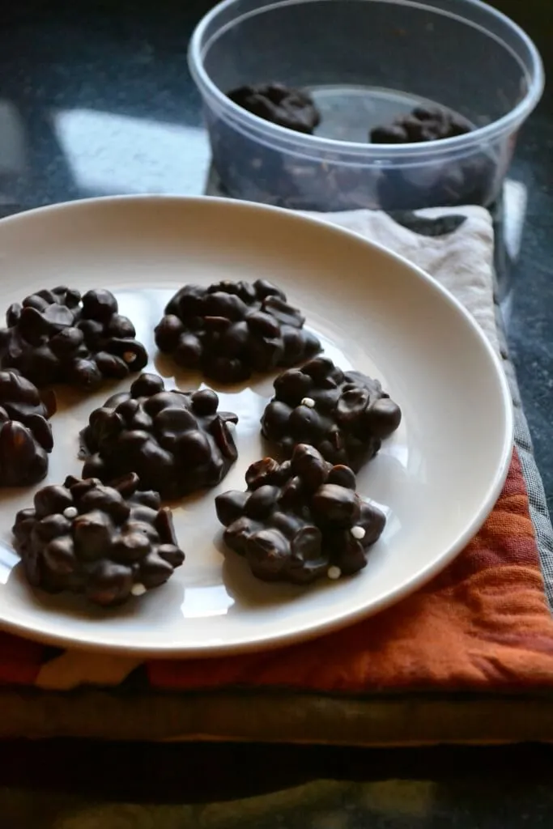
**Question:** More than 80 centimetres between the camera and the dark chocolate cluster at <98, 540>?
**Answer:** nope

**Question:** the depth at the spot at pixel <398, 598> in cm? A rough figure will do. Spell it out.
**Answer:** forty-two centimetres

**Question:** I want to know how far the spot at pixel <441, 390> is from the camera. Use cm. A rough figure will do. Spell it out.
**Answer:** fifty-one centimetres

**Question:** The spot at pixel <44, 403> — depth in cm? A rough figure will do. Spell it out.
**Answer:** forty-nine centimetres

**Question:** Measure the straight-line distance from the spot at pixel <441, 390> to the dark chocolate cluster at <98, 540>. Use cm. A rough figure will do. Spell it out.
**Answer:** fifteen centimetres

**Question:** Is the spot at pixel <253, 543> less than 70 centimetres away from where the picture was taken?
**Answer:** yep

